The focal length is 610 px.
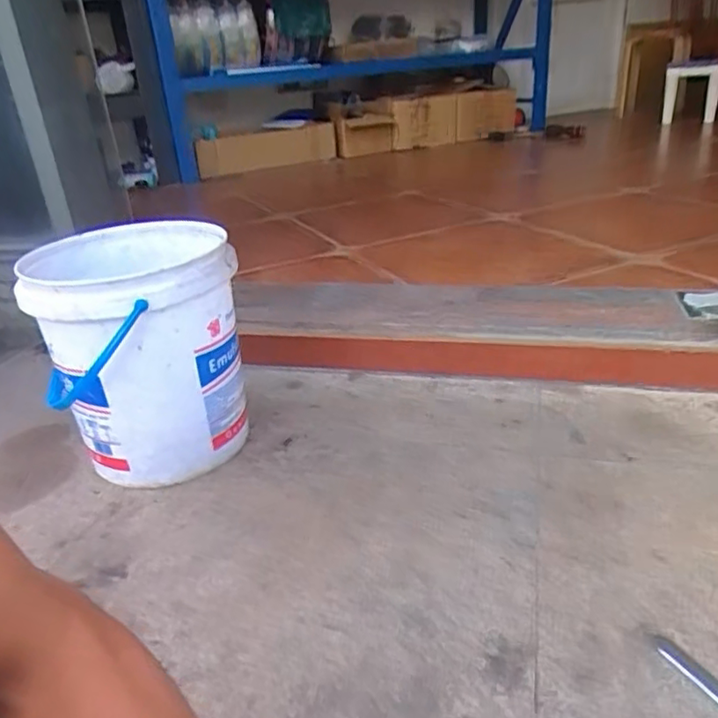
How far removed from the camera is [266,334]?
1.22m

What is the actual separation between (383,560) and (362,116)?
2.32m

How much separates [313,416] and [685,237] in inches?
37.31

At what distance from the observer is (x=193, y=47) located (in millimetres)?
2447

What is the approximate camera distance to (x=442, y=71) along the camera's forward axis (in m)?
2.43

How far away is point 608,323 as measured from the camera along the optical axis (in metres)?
1.05

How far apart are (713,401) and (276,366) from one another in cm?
76.7

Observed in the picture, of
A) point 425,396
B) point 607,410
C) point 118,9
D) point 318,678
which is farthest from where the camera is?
point 118,9

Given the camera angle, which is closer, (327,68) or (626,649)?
(626,649)

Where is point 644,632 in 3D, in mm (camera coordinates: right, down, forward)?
(291, 279, 628)

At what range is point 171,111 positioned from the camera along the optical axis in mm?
2510

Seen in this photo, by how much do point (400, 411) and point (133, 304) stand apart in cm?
48.9

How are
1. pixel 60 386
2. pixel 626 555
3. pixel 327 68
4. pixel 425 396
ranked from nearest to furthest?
pixel 626 555
pixel 60 386
pixel 425 396
pixel 327 68

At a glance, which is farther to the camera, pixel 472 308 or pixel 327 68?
pixel 327 68

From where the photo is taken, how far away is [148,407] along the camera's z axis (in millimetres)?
841

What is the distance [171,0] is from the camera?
239.0 centimetres

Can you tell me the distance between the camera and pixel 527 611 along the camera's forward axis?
0.66m

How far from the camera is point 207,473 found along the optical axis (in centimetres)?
92.1

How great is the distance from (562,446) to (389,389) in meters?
0.33

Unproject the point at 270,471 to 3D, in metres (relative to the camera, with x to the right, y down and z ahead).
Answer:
(-0.136, 0.172, 0.936)

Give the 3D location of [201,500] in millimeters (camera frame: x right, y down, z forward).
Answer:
(-227, 204, 877)

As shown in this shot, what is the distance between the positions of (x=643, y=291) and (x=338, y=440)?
0.63 meters

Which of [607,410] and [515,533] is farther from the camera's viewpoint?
[607,410]
